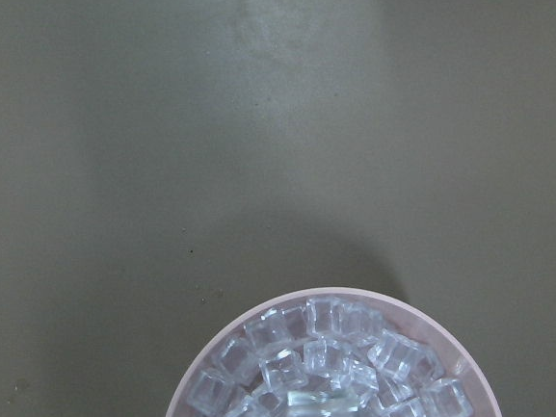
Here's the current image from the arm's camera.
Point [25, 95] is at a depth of fourteen inches.
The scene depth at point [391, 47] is fifteen inches.
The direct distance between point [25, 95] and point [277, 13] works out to eight inches.
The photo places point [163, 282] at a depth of fourteen inches.
